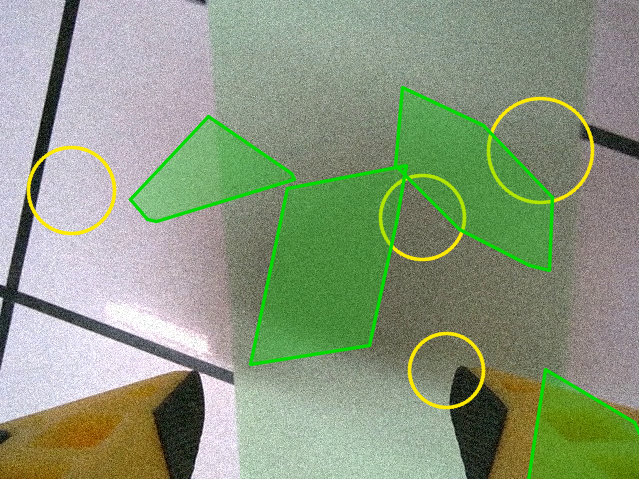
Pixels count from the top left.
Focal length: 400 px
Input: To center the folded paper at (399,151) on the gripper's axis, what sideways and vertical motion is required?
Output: Right 0.8 in, up 1.9 in.
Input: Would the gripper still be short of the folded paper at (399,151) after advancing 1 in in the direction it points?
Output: Yes.
